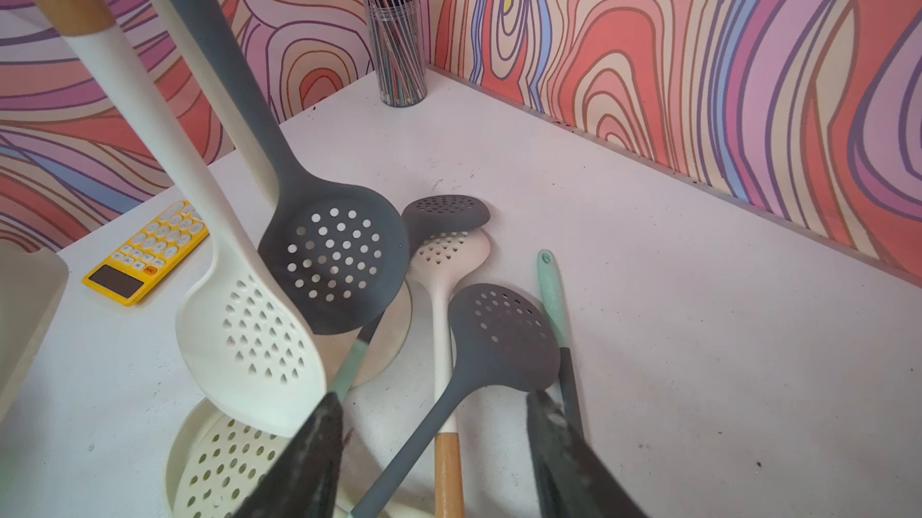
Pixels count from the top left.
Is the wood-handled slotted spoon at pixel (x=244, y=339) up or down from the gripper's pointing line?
down

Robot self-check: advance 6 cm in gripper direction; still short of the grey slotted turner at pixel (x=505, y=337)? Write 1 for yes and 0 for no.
1

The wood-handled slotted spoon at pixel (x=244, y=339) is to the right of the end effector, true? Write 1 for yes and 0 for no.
0

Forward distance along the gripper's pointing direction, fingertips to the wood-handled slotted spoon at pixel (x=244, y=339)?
0.107 m

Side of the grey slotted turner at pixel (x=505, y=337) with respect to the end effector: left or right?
right

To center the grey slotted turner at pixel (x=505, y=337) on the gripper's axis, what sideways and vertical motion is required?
right 0.058 m and down 0.124 m

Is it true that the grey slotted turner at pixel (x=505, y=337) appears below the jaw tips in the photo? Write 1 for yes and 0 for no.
0

